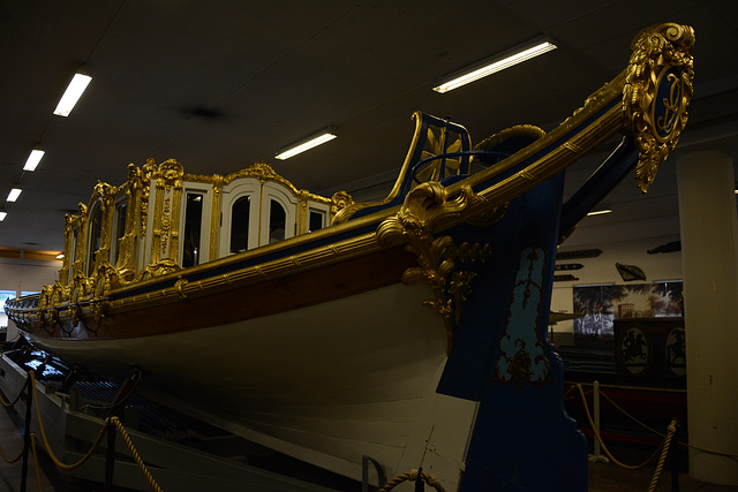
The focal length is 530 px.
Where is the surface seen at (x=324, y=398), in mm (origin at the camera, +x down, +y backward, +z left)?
(837, -2918, 244)

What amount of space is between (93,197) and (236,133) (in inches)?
78.1

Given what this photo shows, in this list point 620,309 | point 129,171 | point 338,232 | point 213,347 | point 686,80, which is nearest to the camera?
point 686,80

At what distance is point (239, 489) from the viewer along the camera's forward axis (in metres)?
2.74

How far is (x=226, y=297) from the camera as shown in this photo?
3.01 m

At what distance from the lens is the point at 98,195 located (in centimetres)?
515

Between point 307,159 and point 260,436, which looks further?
point 307,159

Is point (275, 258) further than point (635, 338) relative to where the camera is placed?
No

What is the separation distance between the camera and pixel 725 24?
12.8ft

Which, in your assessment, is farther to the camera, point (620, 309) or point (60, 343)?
point (620, 309)

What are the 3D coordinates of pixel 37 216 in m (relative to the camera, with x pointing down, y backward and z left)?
(-0.70, -12.47, 7.79)

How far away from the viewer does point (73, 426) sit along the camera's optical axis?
3344mm

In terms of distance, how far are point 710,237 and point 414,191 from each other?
4.15 metres

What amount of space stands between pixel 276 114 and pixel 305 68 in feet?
3.92

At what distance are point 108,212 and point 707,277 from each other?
559 centimetres

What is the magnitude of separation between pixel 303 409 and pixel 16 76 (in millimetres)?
4532

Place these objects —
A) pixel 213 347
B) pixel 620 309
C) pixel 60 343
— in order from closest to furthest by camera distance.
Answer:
pixel 213 347 → pixel 60 343 → pixel 620 309

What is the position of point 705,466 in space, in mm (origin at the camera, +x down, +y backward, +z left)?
(2012, -4848, -3071)

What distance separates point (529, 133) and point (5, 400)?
7790 mm

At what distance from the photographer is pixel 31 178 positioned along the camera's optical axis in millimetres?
9055

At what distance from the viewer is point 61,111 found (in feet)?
19.6

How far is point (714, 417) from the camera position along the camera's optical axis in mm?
4812

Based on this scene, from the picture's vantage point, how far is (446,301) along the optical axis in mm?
2418
